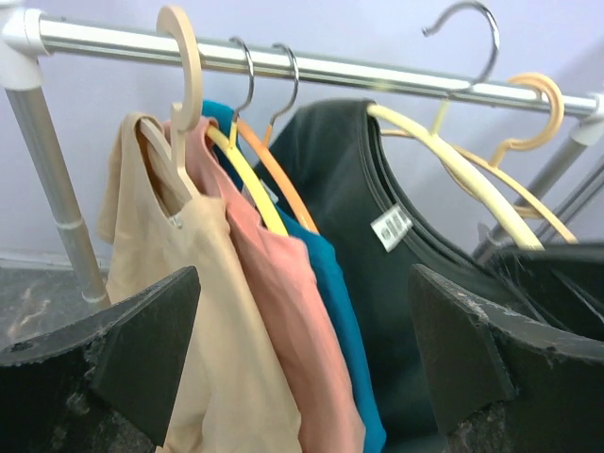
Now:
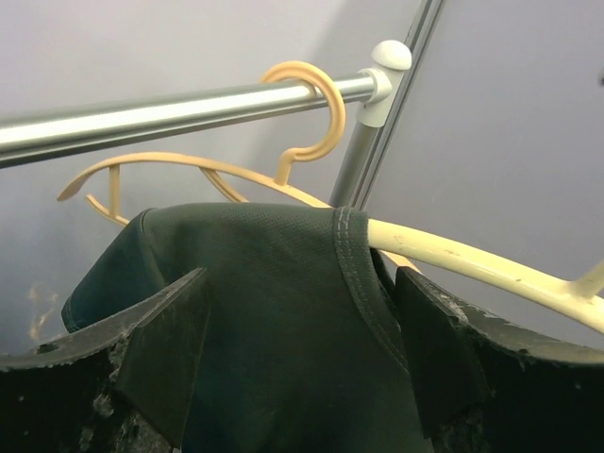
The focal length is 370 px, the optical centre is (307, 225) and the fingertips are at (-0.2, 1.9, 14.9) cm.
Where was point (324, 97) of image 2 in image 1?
[549, 104]
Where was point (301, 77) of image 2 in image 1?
[537, 86]
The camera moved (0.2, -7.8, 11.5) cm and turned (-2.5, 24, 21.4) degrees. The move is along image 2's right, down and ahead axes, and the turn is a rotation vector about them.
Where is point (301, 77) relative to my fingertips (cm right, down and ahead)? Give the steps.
Same point in image 1: (537, 86)
Lens distortion: small, but the point shifts too little to triangulate reliably
Depth by eye ≈ 23.2 cm
Right of the camera = (x - centre x) * depth / focal length = (301 - 307) * 23.2 / 370 = -0.4 cm
Down from the camera = (y - centre y) * depth / focal length = (77 - 225) * 23.2 / 370 = -9.3 cm
From the fingertips = (right, down, depth) - fingertips = (-0.4, -9.3, 23.2) - (-0.2, 1.9, 14.9) = (-0.2, -11.2, 8.3) cm
Between the fingers? no
